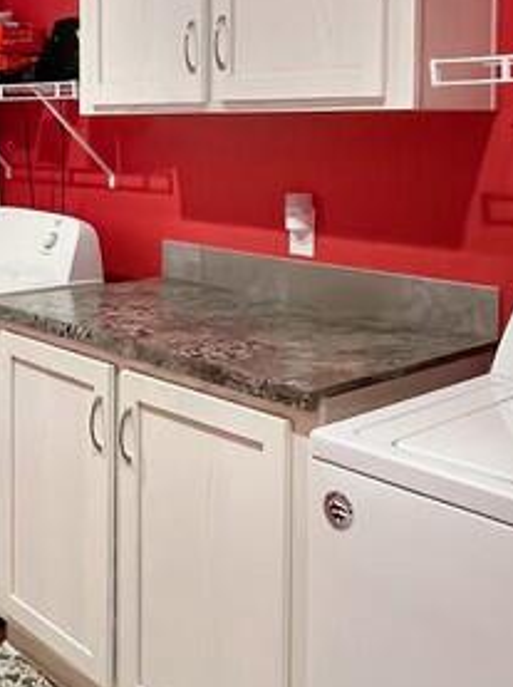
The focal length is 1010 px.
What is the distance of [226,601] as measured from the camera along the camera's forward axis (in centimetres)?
191

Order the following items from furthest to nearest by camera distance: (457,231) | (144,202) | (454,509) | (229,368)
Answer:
(144,202), (457,231), (229,368), (454,509)

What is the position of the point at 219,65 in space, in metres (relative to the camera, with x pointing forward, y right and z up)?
(2.24, -0.08, 0.62)

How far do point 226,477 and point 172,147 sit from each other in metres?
1.24

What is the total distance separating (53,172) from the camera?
324 centimetres

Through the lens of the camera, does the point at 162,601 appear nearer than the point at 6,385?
Yes

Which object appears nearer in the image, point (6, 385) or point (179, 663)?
point (179, 663)

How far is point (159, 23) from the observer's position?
7.70ft

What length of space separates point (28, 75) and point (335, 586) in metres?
2.04

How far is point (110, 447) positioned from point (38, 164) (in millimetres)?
1486

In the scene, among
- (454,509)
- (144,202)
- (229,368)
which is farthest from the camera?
(144,202)

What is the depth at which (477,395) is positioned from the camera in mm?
1752

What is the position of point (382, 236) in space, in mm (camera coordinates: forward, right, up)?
(2330, 283, 244)

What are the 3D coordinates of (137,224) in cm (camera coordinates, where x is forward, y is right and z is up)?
(294, -35, 35)

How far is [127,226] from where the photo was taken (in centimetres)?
298

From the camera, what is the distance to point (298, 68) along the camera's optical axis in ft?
6.81

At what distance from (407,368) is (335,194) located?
68 cm

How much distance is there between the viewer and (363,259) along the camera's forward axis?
2.37 m

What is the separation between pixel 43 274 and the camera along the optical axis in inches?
111

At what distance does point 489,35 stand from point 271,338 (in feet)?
2.46

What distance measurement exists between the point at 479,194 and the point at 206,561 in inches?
36.8

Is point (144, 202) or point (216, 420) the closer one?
point (216, 420)

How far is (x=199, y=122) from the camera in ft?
8.91
